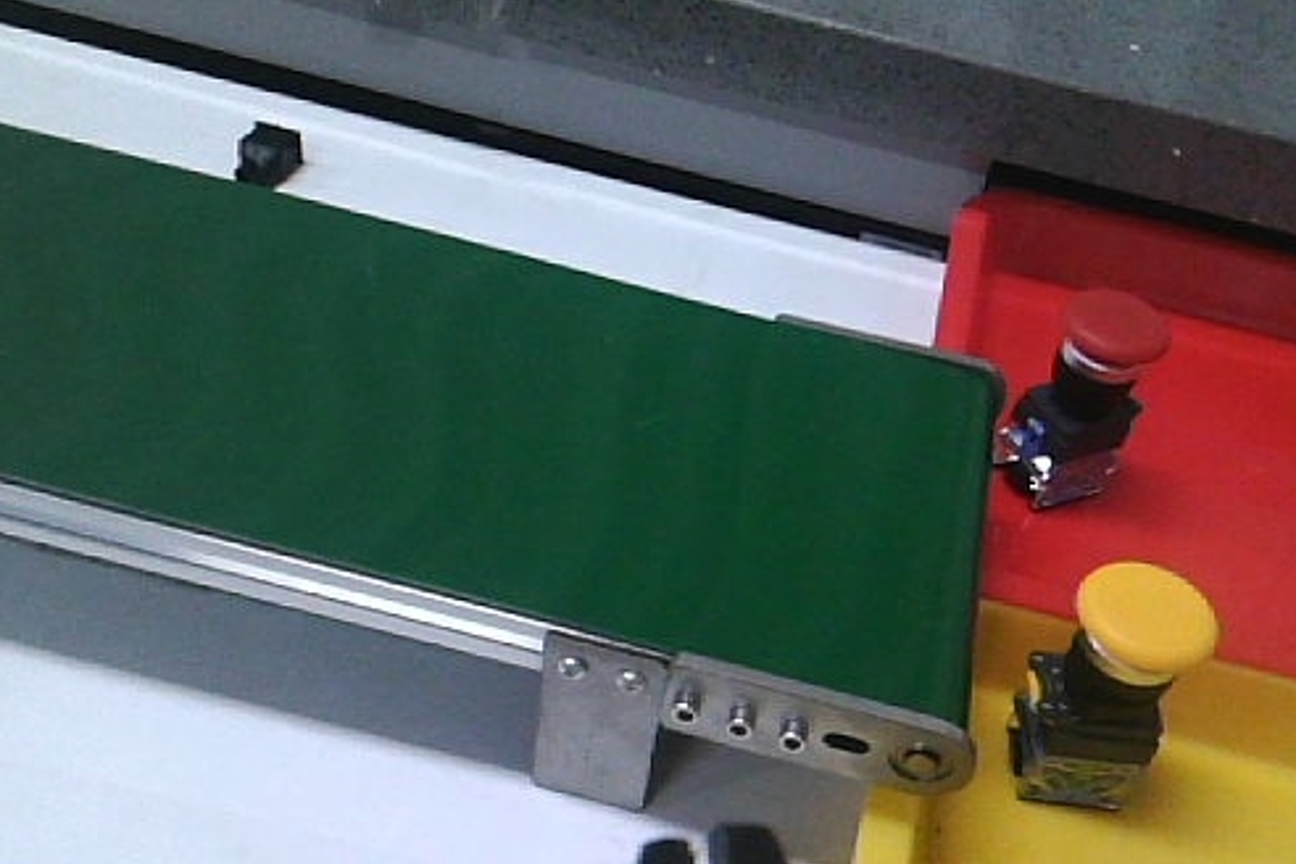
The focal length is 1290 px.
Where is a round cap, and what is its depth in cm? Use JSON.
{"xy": [1144, 617], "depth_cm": 34.8}
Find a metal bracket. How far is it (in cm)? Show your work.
Position in the image: (599, 691)
Opposite edges: (540, 710), (657, 730)
Size in pixels = √((657 − 540)² + (730 − 710)²) = 119 px
Actual size ≈ 3.2 cm
Depth = focal length × actual size / size in pixels = 1290 × 3.2 / 119 = 34.7 cm
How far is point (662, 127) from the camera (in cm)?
58.8
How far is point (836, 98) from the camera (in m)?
0.547
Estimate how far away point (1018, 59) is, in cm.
52.7
